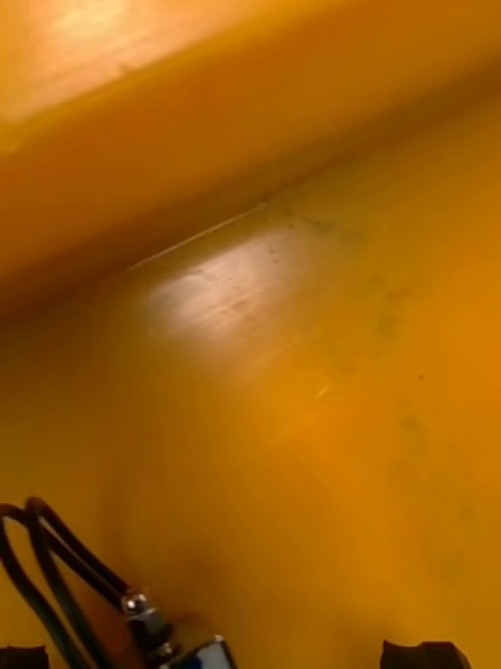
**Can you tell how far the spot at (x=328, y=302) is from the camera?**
0.121m

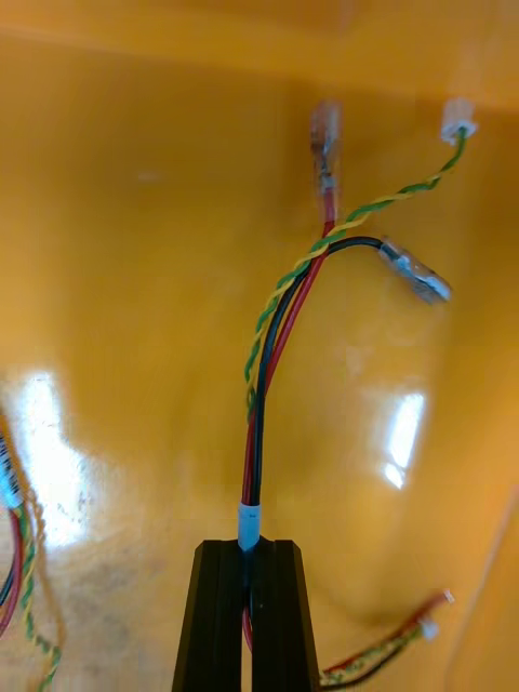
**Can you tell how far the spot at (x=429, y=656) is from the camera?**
0.156m

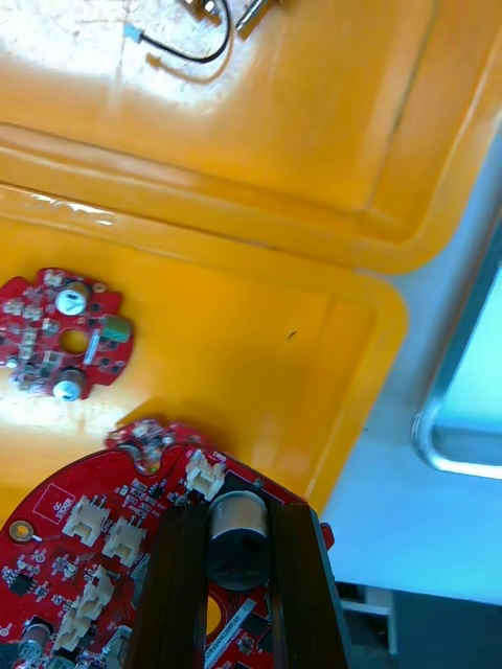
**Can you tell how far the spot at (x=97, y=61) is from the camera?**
0.213m

